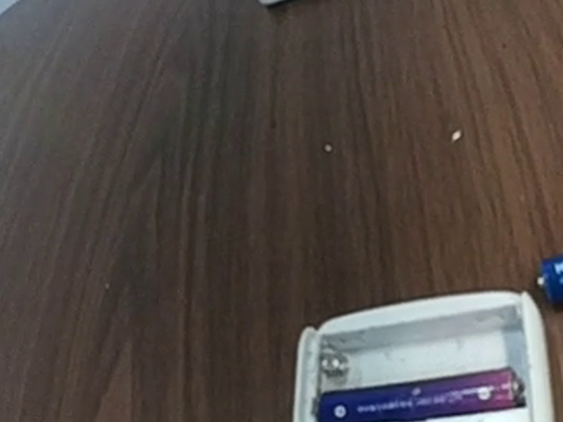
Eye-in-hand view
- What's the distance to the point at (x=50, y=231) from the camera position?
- The point at (x=50, y=231) sits about 250 mm away.
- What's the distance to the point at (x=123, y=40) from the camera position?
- The point at (x=123, y=40) sits about 334 mm away.
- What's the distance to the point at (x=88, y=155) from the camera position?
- The point at (x=88, y=155) sits about 271 mm away.
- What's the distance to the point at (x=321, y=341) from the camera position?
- The point at (x=321, y=341) sits about 129 mm away.
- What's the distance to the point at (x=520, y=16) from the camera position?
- The point at (x=520, y=16) sits about 176 mm away.
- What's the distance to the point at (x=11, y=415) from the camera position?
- The point at (x=11, y=415) sits about 197 mm away.
